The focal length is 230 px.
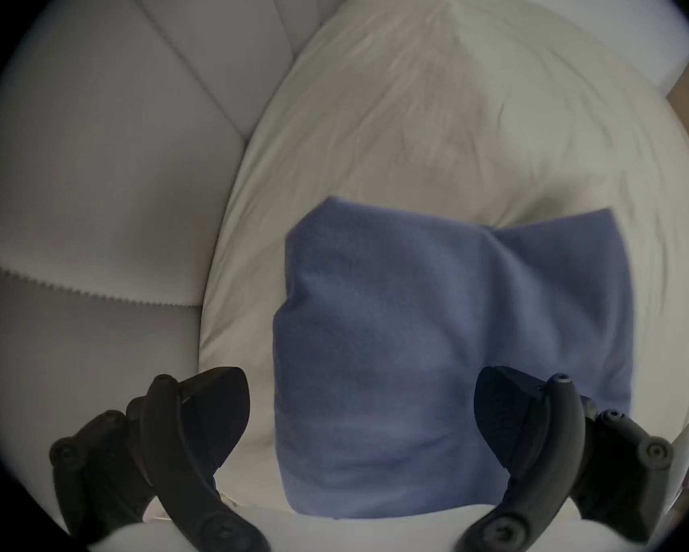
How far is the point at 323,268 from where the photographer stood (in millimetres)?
142

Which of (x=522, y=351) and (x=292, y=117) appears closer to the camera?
(x=522, y=351)

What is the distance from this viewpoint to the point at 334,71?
181mm

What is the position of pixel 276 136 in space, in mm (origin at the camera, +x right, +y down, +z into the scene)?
(-63, -124, 176)

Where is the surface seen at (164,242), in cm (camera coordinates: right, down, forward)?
(-12.4, -2.1, 12.5)

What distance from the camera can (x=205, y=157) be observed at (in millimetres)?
143

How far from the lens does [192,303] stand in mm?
158

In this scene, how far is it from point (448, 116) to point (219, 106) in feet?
0.62

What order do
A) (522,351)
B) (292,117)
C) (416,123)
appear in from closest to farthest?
(522,351) → (416,123) → (292,117)

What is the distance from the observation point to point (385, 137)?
0.496ft

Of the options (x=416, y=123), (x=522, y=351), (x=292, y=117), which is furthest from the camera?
(x=292, y=117)

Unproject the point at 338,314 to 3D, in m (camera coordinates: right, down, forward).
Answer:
(-0.004, 0.023, 0.134)

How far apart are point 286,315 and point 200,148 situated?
0.470 feet

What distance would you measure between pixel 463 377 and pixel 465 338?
0.02 m

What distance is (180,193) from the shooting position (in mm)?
131

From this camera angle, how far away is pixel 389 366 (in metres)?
0.12

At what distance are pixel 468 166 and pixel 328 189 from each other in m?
0.10

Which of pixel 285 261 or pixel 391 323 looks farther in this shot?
pixel 285 261

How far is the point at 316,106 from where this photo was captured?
174 mm

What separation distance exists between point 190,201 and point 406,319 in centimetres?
17.2

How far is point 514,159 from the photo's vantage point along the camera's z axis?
126 mm

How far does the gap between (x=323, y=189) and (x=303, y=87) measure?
142mm

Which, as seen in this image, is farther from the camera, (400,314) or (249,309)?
(249,309)
